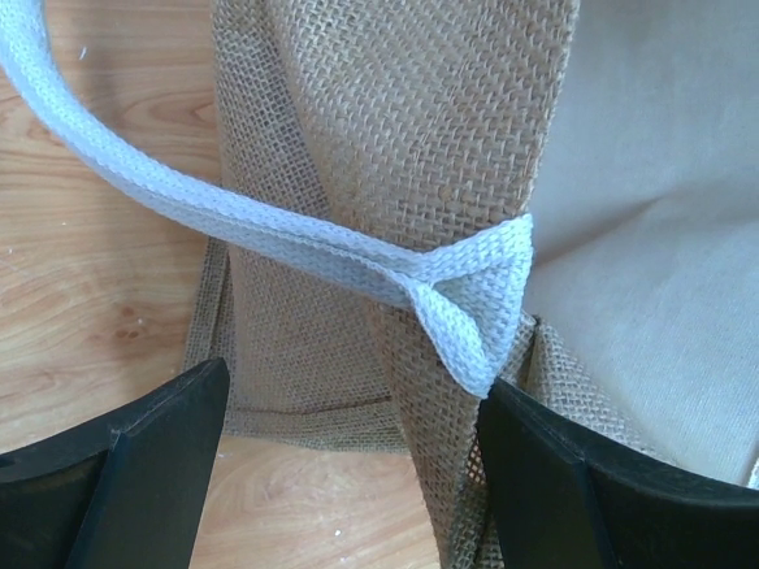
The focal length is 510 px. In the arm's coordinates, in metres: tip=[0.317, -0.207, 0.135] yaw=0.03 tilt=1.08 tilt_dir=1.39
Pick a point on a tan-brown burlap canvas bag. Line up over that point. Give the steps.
Tan-brown burlap canvas bag: pixel (423, 276)
Where the gripper would land: (320, 381)
Error right in the picture: about 0.004 m
Error up in the picture: about 0.023 m
Picture right, in the arm's axes = (cos(yaw), sin(yaw)) = (cos(0.03), sin(0.03)) = (1.000, 0.030)
Picture up, in the arm's axes = (-sin(yaw), cos(yaw)) = (-0.030, 1.000)
Move = error right * picture right + error up * picture up = 0.004 * (1.000, 0.030) + 0.023 * (-0.030, 1.000) = (0.003, 0.023) m
Target = tip + move = (0.317, -0.207) + (0.003, 0.023) = (0.320, -0.184) m
Length of the move = sqrt(0.003^2 + 0.023^2) = 0.023 m
Lined up to begin with (within 0.02 m)? 0.023 >= 0.02, so no
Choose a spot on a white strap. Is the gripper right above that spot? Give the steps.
White strap: pixel (463, 289)
Where the gripper would land: (320, 381)
Error right in the picture: about 0.013 m
Error up in the picture: about 0.021 m
Picture right, in the arm's axes = (cos(yaw), sin(yaw)) = (cos(0.03), sin(0.03)) = (1.000, 0.030)
Picture up, in the arm's axes = (-sin(yaw), cos(yaw)) = (-0.030, 1.000)
Move = error right * picture right + error up * picture up = 0.013 * (1.000, 0.030) + 0.021 * (-0.030, 1.000) = (0.012, 0.021) m
Target = tip + move = (0.317, -0.207) + (0.012, 0.021) = (0.329, -0.186) m
Length of the move = sqrt(0.012^2 + 0.021^2) = 0.024 m
Lined up (within 0.02 m)? 0.024 >= 0.02, so no
